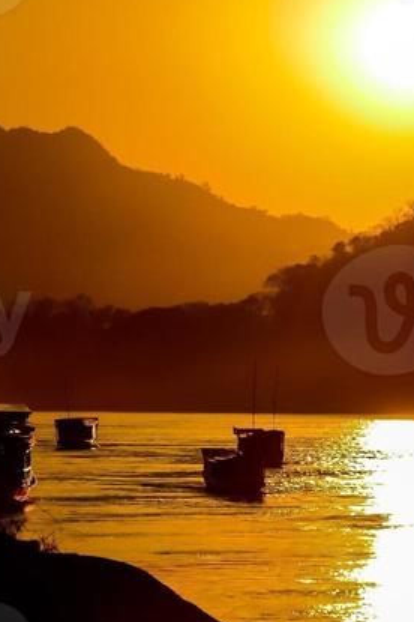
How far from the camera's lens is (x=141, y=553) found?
6361 cm

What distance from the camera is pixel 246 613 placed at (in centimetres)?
4695

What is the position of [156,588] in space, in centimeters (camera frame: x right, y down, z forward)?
(-67, 369, 2319)

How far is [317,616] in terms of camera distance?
47.4 metres

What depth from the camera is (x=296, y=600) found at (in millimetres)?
51159

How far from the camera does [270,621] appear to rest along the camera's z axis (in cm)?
4569

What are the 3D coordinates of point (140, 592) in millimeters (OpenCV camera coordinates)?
(-876, 3699, 22848)

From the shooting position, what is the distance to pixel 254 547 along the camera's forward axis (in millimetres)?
68428

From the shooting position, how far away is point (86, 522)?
78065 millimetres

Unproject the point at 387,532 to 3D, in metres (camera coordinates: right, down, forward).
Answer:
(8.30, 10.18, 79.62)

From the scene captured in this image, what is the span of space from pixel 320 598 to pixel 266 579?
4.83 metres

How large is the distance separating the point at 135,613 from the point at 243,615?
80.1 feet

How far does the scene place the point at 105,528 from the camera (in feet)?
247

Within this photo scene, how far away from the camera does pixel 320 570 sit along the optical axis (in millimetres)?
61212
